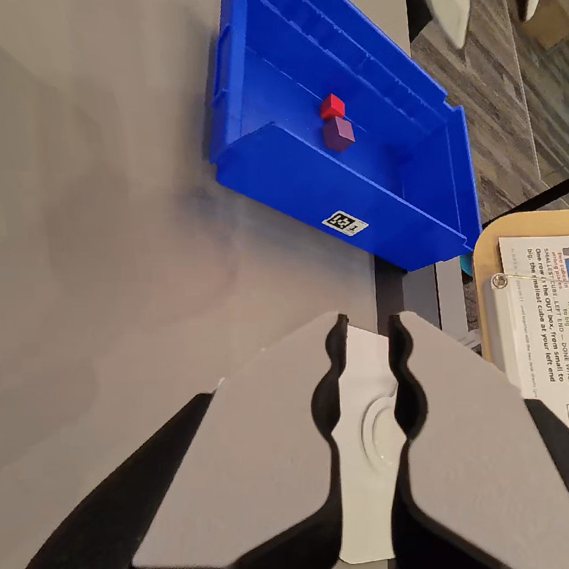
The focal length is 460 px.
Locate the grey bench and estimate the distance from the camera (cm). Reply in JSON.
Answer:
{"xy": [29, 163], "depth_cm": 36.3}

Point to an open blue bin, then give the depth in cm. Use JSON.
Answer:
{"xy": [294, 187], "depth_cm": 43.6}

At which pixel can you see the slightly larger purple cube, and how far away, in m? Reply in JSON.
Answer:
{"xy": [339, 134], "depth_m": 0.543}

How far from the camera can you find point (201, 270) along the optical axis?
0.404m

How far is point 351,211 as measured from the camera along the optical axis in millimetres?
460

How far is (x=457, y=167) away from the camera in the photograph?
56.4 cm

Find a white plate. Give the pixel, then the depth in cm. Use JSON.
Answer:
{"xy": [362, 488], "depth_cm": 40.1}

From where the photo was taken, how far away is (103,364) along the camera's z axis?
0.332m

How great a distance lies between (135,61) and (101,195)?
5.51 inches

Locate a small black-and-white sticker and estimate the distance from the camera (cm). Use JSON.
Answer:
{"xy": [345, 223], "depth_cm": 48.2}

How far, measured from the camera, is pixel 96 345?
33.4cm

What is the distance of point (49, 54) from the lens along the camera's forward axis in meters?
0.407

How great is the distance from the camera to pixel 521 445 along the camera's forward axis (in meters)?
0.073

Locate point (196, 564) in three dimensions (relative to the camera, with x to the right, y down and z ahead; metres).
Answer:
(-0.012, 0.039, 0.061)

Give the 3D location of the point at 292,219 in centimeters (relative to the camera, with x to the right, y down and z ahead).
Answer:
(1.3, -6.2, 49.0)

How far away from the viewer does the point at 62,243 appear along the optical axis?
352mm
